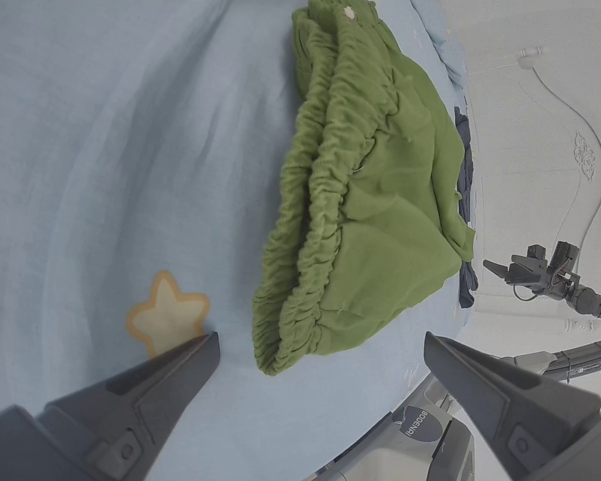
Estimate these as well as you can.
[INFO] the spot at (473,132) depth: 846 millimeters.
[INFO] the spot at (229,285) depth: 96 millimeters.
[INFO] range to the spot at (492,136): 771 millimeters.
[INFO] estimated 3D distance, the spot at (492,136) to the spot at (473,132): 104 millimeters.
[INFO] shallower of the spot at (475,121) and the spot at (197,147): The spot at (197,147).
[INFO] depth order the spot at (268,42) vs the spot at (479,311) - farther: The spot at (479,311).
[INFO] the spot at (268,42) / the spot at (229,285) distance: 134 millimeters.
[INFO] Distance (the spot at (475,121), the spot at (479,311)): 933 millimeters.
